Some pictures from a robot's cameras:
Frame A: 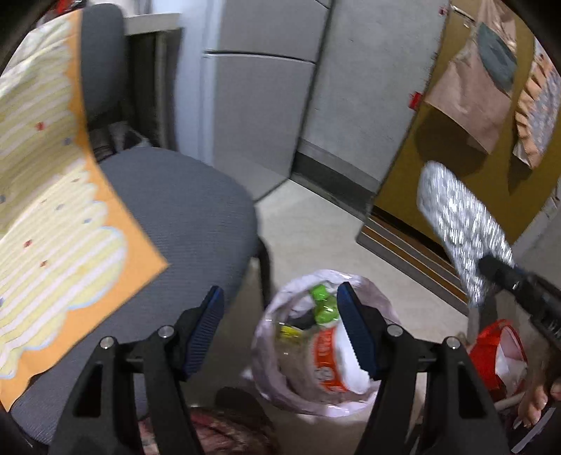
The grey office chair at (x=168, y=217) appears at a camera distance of 19 centimeters.
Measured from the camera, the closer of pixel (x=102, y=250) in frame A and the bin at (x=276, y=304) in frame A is pixel (x=102, y=250) in frame A.
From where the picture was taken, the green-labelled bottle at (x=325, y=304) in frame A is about 41 centimeters away.
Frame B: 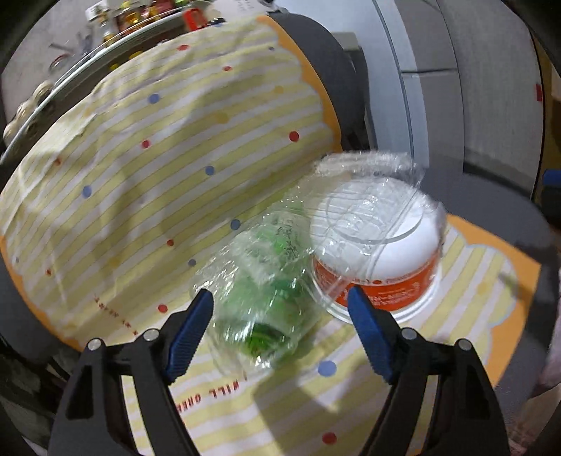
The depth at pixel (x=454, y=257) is 17 centimeters.
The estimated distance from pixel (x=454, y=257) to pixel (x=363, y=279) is 13 centimeters.
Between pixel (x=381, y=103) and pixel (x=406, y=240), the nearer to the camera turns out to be pixel (x=406, y=240).
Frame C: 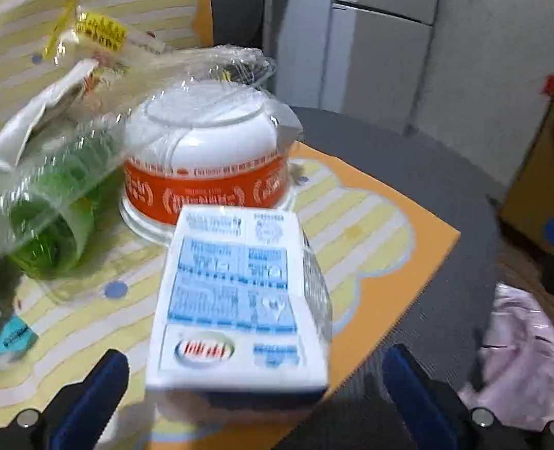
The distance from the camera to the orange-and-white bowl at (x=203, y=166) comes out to 18 centimeters.
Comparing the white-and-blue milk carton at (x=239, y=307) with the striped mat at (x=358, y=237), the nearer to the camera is the white-and-blue milk carton.
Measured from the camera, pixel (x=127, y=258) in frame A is 16 centimeters away.
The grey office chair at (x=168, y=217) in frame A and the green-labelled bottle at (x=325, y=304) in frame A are 33 centimeters apart.
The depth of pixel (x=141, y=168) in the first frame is 25 centimeters.
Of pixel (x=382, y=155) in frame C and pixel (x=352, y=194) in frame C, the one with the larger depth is pixel (x=382, y=155) in frame C.
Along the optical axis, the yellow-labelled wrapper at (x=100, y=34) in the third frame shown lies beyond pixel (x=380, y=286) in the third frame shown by 4 centimeters.
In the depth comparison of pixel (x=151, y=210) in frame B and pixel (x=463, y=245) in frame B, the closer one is pixel (x=463, y=245) in frame B.
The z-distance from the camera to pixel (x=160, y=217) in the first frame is 19 centimeters.
